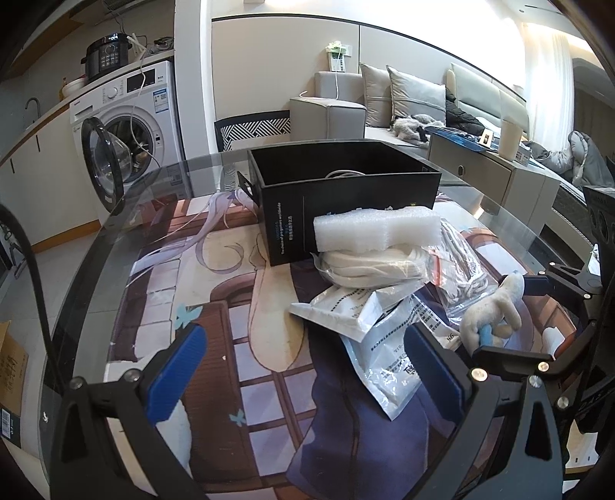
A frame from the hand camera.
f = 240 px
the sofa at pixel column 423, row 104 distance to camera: 111.6 centimeters
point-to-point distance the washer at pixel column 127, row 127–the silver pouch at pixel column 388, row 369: 127.7 centimeters
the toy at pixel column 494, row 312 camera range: 12.3 centimeters
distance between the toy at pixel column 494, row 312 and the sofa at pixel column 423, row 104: 152.3 centimeters
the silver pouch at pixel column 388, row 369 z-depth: 12.2 centimeters
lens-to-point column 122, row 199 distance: 35.7 centimeters
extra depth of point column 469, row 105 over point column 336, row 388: 131.7 centimeters
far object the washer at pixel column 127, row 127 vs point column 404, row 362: the washer at pixel column 127, row 127
